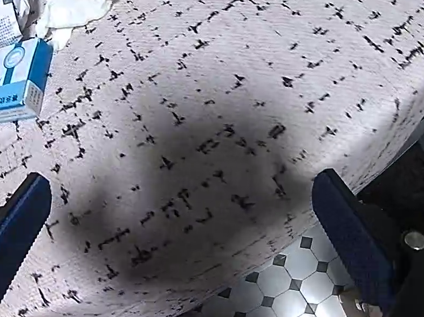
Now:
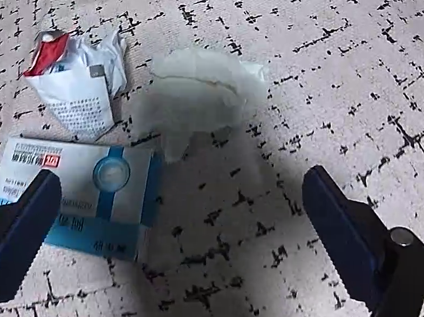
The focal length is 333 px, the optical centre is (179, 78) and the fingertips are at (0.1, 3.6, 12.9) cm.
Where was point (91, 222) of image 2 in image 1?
[0, 88]
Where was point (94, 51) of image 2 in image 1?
out of view
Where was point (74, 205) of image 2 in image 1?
out of view
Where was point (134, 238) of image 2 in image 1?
[23, 88]
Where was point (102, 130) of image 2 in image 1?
[13, 38]
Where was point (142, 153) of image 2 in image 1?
[33, 41]
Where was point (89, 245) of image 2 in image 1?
out of view
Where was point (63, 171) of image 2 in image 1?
out of view
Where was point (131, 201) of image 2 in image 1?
[23, 68]
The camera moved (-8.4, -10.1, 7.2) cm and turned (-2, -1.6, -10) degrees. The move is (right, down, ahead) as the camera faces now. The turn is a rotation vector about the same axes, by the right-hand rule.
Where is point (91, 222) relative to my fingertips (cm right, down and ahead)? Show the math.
Same point in image 1: (0, 88)
Lens distortion: too large to triangulate
Depth ≈ 16.2 cm
Right of the camera ≈ -4.7 cm
Down from the camera ≈ 7.8 cm
From the fingertips = (right, down, depth) − fingertips = (-4.7, 7.8, 16.2) − (0.1, 3.6, 12.9) = (-4.8, 4.2, 3.3) cm
Between the fingers? no
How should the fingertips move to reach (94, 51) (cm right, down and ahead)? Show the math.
Same point in image 1: out of view, so can't triangulate
Depth ≈ 20.6 cm
Right of the camera = (x − centre x) × depth / focal length = (94 − 179) × 20.6 / 333 = -5.3 cm
Down from the camera = (y − centre y) × depth / focal length = (51 − 78) × 20.6 / 333 = -1.7 cm
From the fingertips = (right, down, depth) − fingertips = (-5.3, -1.7, 20.6) − (0.1, 3.6, 12.9) = (-5.4, -5.3, 7.7) cm
Between the fingers? no
